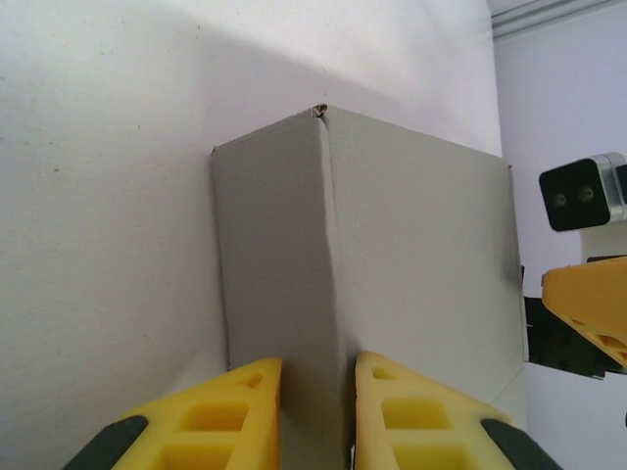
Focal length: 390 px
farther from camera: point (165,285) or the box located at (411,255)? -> The box located at (411,255)
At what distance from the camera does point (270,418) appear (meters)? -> 0.066 meters
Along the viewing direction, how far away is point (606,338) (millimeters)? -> 165 millimeters
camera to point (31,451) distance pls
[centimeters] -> 6.9 centimeters
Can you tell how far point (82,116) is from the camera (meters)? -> 0.081 meters
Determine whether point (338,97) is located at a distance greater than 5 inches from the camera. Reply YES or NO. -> YES
